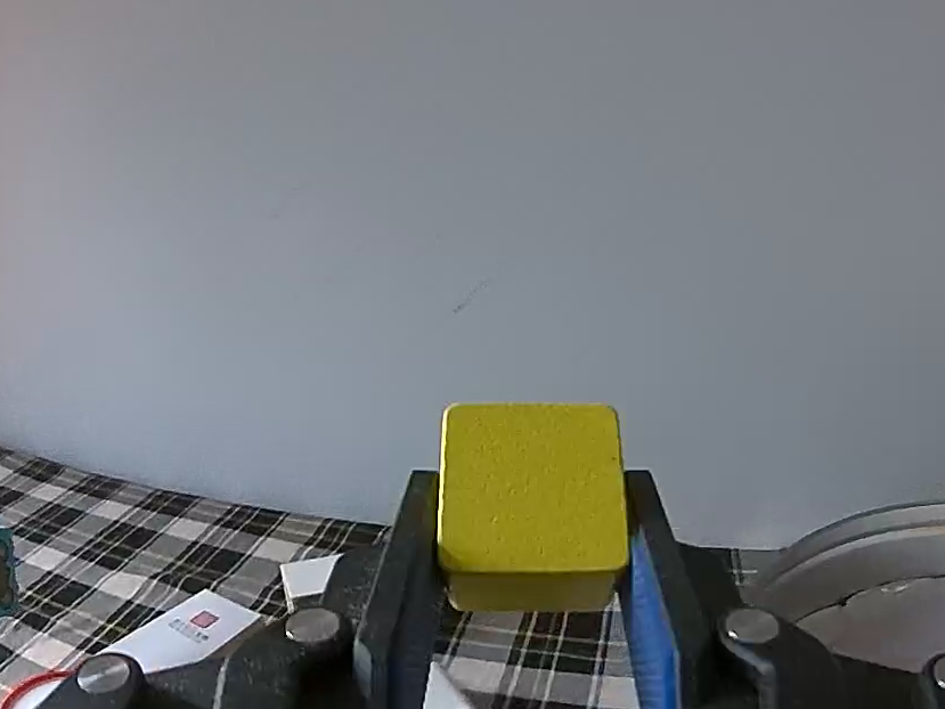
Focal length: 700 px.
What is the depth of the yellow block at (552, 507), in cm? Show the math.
Physical size ≈ 2.8 cm
Opposite edges: (439, 507), (625, 507)
Size in the image = 625 − 439 = 186 px
Depth = focal length × physical size ÷ size in the image = 700 × 2.8 ÷ 186 = 10.5 cm
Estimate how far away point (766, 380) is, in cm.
35.9
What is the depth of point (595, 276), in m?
0.363
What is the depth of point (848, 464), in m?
0.360
